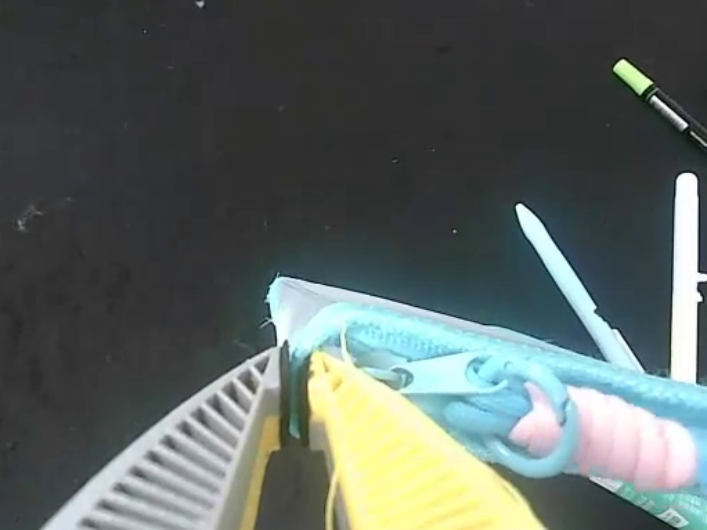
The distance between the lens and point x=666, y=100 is 40.6 centimeters.
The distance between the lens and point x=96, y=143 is 43.1 centimeters.
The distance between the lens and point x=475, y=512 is 8.4 centimeters.
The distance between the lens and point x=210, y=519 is 8.6 centimeters.
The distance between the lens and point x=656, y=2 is 44.4 centimeters.
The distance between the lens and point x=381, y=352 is 15.4 centimeters.
